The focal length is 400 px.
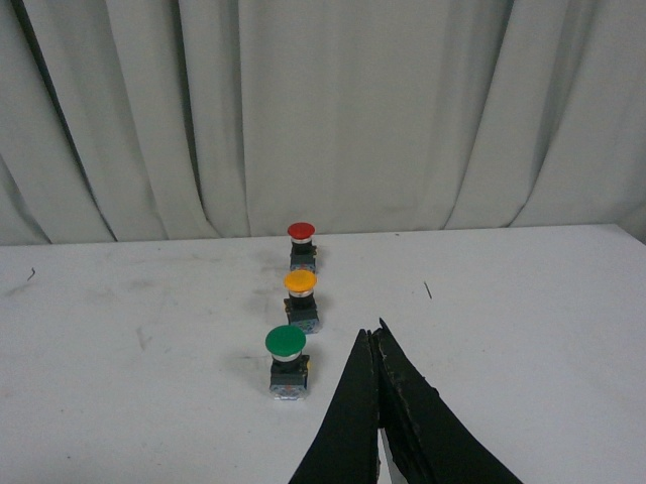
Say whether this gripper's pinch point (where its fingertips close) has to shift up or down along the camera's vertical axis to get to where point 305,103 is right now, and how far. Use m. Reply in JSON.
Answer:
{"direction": "up", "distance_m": 0.216}

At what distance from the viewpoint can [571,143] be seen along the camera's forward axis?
0.590m

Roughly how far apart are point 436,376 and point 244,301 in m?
0.260

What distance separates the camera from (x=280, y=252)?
2.109ft

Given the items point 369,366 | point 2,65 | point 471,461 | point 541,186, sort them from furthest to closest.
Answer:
point 541,186 → point 2,65 → point 369,366 → point 471,461

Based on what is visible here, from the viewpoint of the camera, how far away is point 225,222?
659mm

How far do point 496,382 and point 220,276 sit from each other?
1.267 ft

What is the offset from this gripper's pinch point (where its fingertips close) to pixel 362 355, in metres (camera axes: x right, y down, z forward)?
(0.000, 0.001, -0.015)

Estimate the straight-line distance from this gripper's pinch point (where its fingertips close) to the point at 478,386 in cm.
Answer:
37.4

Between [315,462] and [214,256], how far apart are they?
1.964 feet

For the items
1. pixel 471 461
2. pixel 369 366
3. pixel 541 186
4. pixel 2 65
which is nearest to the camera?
pixel 471 461

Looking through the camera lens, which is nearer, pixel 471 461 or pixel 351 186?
pixel 471 461

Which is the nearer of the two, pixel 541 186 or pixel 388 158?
pixel 388 158

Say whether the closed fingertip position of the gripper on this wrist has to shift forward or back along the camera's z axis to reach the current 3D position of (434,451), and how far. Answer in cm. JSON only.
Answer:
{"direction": "back", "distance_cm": 3.7}

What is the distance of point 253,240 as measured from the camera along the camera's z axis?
2.215ft

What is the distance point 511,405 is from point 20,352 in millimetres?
549

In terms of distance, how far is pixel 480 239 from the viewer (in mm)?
667

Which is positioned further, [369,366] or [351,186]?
[351,186]

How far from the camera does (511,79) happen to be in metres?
0.529

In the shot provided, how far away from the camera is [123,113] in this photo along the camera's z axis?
54.7cm

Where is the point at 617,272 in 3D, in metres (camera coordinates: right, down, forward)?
(0.430, 0.038, 0.584)

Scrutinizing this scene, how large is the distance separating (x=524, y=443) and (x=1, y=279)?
0.713 meters

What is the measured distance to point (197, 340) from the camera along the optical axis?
480 millimetres

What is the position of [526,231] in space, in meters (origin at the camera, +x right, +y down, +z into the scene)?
(0.348, -0.027, 0.688)

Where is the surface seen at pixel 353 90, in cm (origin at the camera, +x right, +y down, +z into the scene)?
(3.9, -20.9, 53.3)

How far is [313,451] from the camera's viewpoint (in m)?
0.064

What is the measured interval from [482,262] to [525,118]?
215 millimetres
